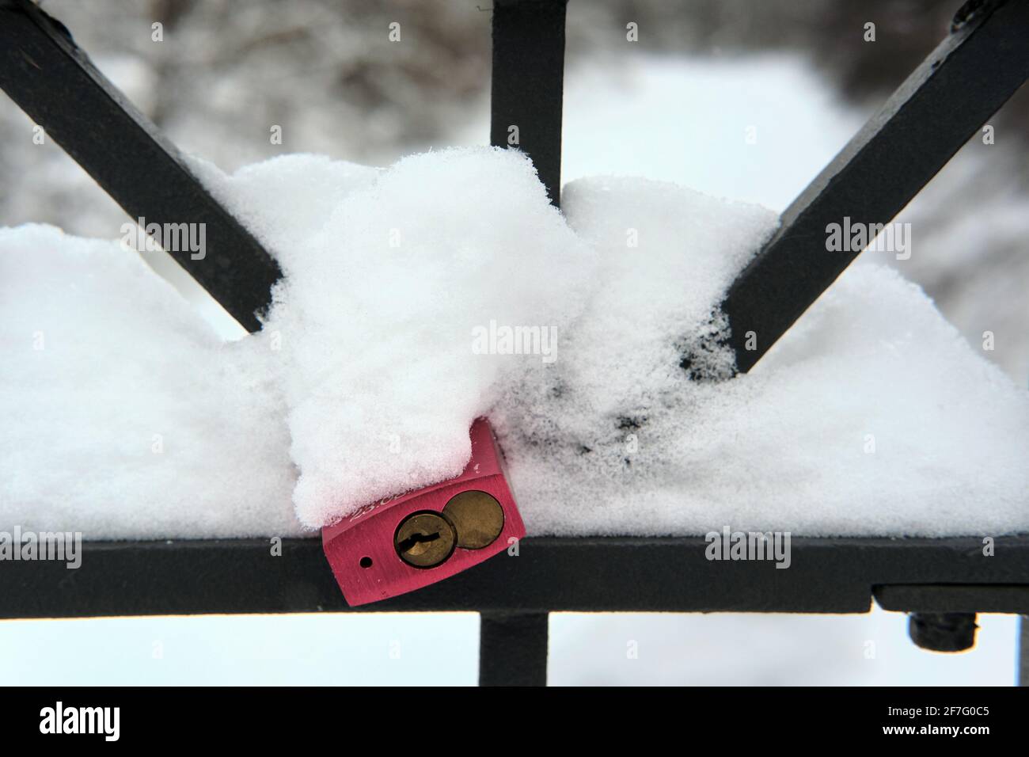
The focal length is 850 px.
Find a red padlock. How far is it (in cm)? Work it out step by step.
Location: (427, 530)
Opposite edges: (336, 579), (507, 486)
Span in the image = sqrt((507 - 336)^2 + (579 - 486)^2) = 195 px
Actual span: about 3.8 cm
Depth = focal length * actual span / span in the image = 850 * 3.8 / 195 = 16.6 cm
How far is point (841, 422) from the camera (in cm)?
20.6
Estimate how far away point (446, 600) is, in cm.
19.6
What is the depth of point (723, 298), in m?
0.203
